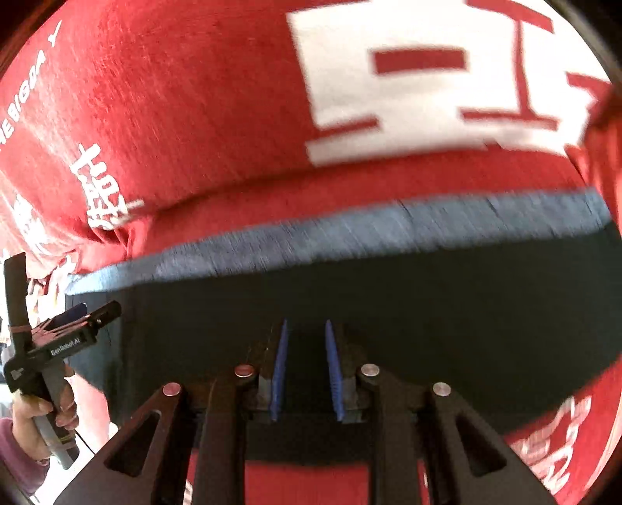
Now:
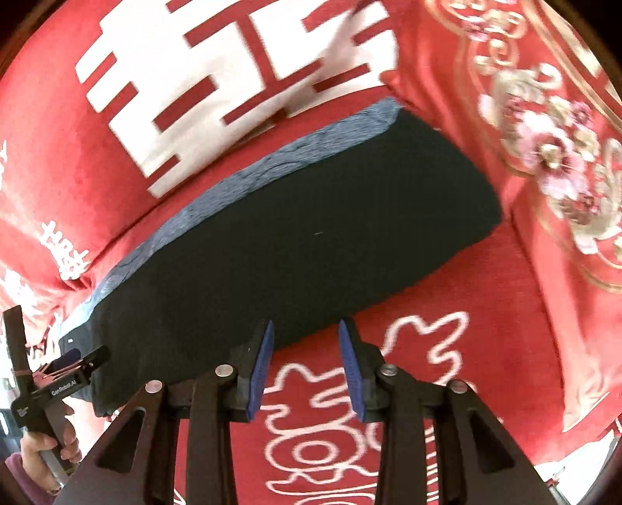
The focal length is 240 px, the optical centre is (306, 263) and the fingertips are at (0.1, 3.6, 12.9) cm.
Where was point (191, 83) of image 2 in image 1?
[442, 43]
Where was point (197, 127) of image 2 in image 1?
[421, 99]
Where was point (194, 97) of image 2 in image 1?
[436, 61]
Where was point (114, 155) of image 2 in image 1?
[271, 64]
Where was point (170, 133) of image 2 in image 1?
[382, 84]
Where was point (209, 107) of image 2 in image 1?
[446, 85]
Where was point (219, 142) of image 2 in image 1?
[438, 135]
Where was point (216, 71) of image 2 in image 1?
[474, 51]
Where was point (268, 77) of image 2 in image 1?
[524, 103]
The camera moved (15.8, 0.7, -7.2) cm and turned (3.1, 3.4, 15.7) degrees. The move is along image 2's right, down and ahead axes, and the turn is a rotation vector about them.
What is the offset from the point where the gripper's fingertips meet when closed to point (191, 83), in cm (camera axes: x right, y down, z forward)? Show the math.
Match in image 1: (442, 43)
Lens distortion: too large to triangulate
Estimated depth ≈ 15.1 cm
Right of the camera ≈ -10.4 cm
Down from the camera ≈ -16.3 cm
From the fingertips = (right, down, depth) − fingertips = (-10.4, -16.3, 15.1) − (0.1, 3.6, 12.9) = (-10.5, -19.9, 2.2) cm
Would closing now pinch that exact spot? no
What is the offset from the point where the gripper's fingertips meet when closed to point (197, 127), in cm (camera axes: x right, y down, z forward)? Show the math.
Match in image 1: (421, 99)
Lens distortion: too large to triangulate
Estimated depth ≈ 18.7 cm
Right of the camera ≈ -10.6 cm
Down from the camera ≈ -13.2 cm
From the fingertips = (right, down, depth) − fingertips = (-10.6, -13.2, 18.7) − (0.1, 3.6, 12.9) = (-10.7, -16.8, 5.8) cm
Would closing now pinch that exact spot? no
